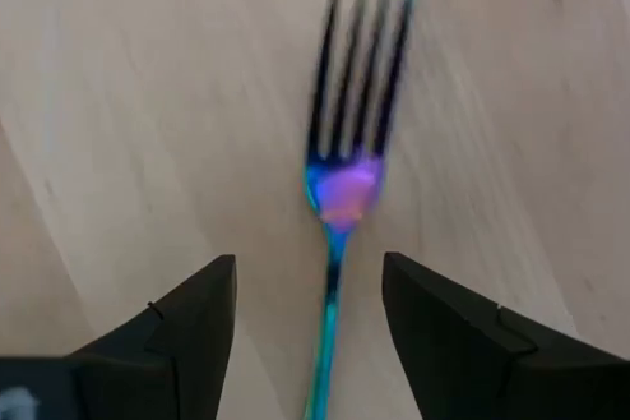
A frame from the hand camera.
Input: Could you tell me how far to the left or right the blue-handled fork at (333, 198) is from the fingers, in centimetres? Tell me briefly.
Output: 0.8 centimetres right, more or less.
Input: Does pointing the jaws straight at the blue-handled fork at (333, 198) require an upward or a downward shift in the gripper camera image? Tell me briefly.
Output: Looks like up.
Input: From the fingertips, how far forward (along the gripper axis) is the blue-handled fork at (333, 198), in centimetres? Tell me briefly.
Output: Approximately 1.6 centimetres.
